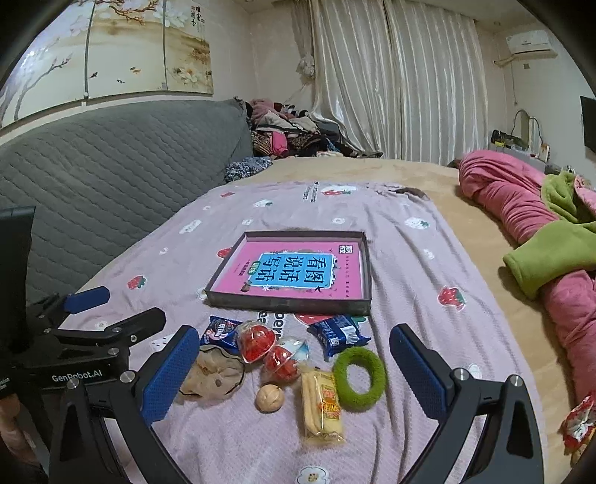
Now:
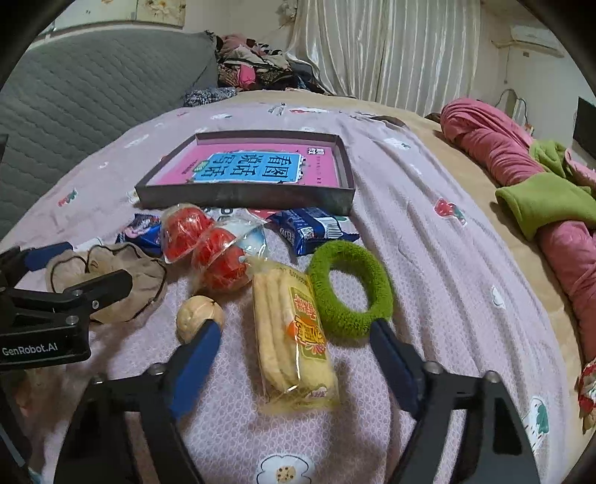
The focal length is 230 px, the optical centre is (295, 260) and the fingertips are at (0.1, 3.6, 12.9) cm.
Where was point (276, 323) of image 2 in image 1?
[313, 401]
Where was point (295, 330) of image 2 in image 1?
[322, 406]
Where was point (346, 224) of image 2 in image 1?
[364, 325]
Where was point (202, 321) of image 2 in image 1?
[273, 400]
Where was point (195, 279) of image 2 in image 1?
[265, 374]
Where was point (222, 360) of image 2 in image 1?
[282, 417]
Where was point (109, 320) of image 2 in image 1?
[207, 395]
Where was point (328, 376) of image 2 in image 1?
[339, 427]
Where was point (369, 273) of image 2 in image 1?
[372, 367]
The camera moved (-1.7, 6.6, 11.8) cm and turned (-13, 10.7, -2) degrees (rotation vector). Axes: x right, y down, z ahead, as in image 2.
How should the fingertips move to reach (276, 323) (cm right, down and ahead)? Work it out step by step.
Match in image 1: (313, 401)
Lens distortion: too large to triangulate
Estimated depth ≈ 12.0 cm
Right of the camera = (x − centre x) × depth ÷ focal length = (276 − 295) × 12.0 ÷ 230 = -1.0 cm
Down from the camera = (y − centre y) × depth ÷ focal length = (323 − 260) × 12.0 ÷ 230 = 3.3 cm
Offset = (right, down, depth) − fingertips = (-1.0, 3.3, 12.0) − (0.1, 3.6, 12.9) = (-1.1, -0.3, -0.9) cm
Between the fingers? yes
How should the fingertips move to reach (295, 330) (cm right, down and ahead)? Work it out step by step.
Match in image 1: (322, 406)
Lens distortion: too large to triangulate
Estimated depth ≈ 11.4 cm
Right of the camera = (x − centre x) × depth ÷ focal length = (295 − 295) × 11.4 ÷ 230 = 0.0 cm
Down from the camera = (y − centre y) × depth ÷ focal length = (330 − 260) × 11.4 ÷ 230 = 3.5 cm
Offset = (right, down, depth) − fingertips = (0.0, 3.5, 11.4) − (0.1, 3.6, 12.9) = (-0.1, -0.1, -1.5) cm
Between the fingers? yes
